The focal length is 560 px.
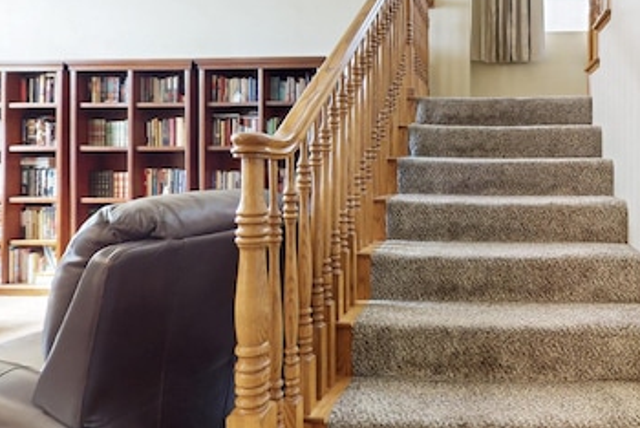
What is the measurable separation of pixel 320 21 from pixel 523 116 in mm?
2109

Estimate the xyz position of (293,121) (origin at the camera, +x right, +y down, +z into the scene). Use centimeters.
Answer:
(-6, -24, 145)

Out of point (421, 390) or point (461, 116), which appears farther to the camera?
point (461, 116)

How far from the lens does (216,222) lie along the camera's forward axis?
1.62 metres

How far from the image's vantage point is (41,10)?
16.2ft

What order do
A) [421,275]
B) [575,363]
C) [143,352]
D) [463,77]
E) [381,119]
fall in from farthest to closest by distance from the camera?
[463,77]
[381,119]
[421,275]
[575,363]
[143,352]

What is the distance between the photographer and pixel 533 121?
10.1ft

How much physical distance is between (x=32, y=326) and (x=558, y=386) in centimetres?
350

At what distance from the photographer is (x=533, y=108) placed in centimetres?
307

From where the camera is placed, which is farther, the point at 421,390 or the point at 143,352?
the point at 421,390

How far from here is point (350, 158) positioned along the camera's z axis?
79.6 inches

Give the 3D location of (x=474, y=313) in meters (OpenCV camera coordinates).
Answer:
(0.54, 0.34, 1.92)

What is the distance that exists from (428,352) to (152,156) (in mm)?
3555

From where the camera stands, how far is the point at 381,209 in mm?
2468

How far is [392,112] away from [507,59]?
2.15m

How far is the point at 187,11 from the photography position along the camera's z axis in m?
4.72

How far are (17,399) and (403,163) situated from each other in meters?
1.79

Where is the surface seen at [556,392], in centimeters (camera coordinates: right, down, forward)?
(73, 54, 169)

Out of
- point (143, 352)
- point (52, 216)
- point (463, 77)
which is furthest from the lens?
point (52, 216)

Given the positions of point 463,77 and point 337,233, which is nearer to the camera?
point 337,233

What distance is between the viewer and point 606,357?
68.6 inches

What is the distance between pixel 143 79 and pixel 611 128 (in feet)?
11.4

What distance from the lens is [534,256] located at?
79.7 inches
